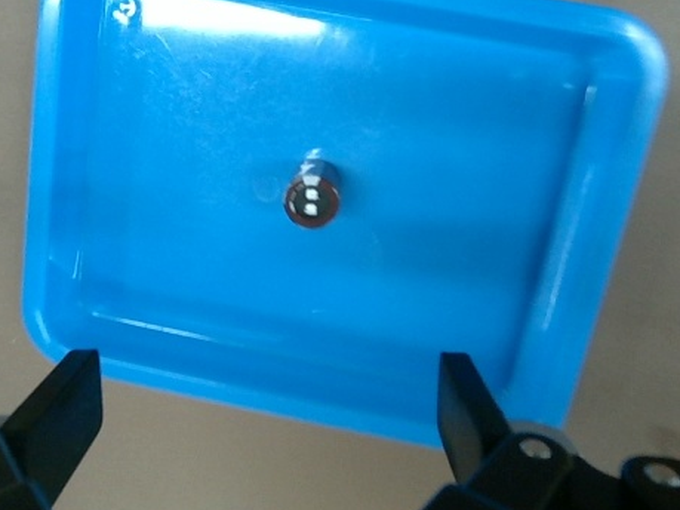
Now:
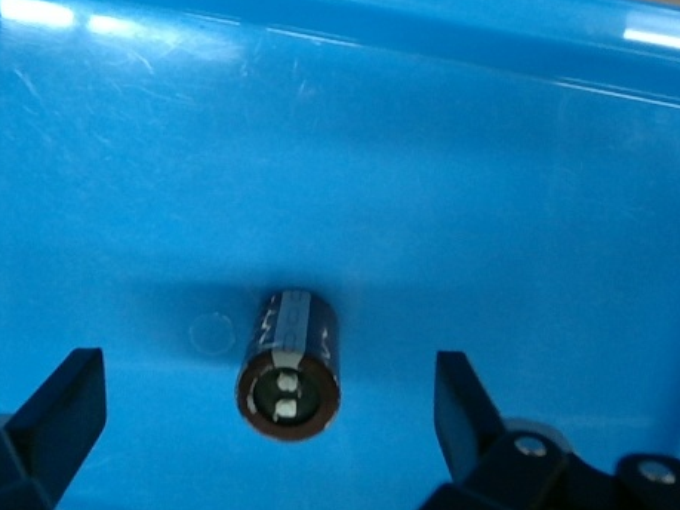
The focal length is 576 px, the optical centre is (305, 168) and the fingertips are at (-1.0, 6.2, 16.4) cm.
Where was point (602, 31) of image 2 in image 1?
[486, 8]
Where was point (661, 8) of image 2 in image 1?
out of view
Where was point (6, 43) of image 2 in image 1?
[151, 19]
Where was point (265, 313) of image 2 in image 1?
[299, 169]
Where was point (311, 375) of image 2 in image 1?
[324, 191]
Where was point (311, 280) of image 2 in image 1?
[325, 155]
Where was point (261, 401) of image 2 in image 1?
[297, 205]
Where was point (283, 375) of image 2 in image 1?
[309, 189]
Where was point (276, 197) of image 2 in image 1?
[304, 105]
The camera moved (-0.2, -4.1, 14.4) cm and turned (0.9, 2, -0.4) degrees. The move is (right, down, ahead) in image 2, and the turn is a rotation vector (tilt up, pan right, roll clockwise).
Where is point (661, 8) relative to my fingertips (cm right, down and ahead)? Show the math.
Match in image 1: out of view, so can't triangulate
Depth by eye ~ 15.1 cm
Right of the camera = (x - centre x) * depth / focal length = (661 - 305) * 15.1 / 576 = 9.3 cm
Down from the camera = (y - centre y) * depth / focal length = (8 - 168) * 15.1 / 576 = -4.2 cm
From the fingertips = (right, down, depth) - fingertips = (9.3, -4.2, 15.1) - (-1.0, 6.2, 16.4) = (10.3, -10.4, -1.3) cm
Between the fingers? no
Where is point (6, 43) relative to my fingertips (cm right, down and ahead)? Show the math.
Match in image 1: (151, 19)
Lens distortion: small
With the camera's turn undone = (151, 19) rotated by (-0.9, -2, 0.4) degrees = (131, 26)
Shift in x = 131 - 6 = 125 px
Pixels from centre = 131 - 305 = -174 px
Depth = (focal length * move right - pixels from centre * move ahead) / shift = (576 * (-0.2) - (-174) * 14.4) / 125 = (-115.2 - (-2505.6)) / 125 = 2390.4 / 125 = 19.1 cm
Right of the camera = (x - centre x) * depth / focal length = (6 - 305) * 19.1 / 576 = -9.9 cm
Down from the camera = (y - centre y) * depth / focal length = (43 - 168) * 19.1 / 576 = -4.1 cm
From the fingertips = (right, down, depth) - fingertips = (-9.9, -4.1, 19.1) - (-1.0, 6.2, 16.4) = (-8.9, -10.3, 2.7) cm
Between the fingers? no
